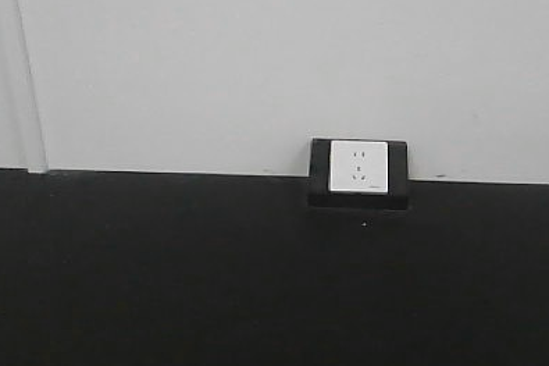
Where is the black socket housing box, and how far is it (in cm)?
(399, 194), 99.0 cm
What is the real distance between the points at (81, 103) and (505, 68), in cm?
64.0
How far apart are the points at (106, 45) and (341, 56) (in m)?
0.346
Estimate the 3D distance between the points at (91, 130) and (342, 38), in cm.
42.1
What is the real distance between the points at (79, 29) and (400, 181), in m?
0.520
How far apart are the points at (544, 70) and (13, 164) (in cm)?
84.4
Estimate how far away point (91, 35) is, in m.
1.007
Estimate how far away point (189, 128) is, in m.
1.057
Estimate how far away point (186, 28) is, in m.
0.992
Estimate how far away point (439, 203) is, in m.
1.004
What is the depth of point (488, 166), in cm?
105.4
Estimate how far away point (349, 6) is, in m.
0.965
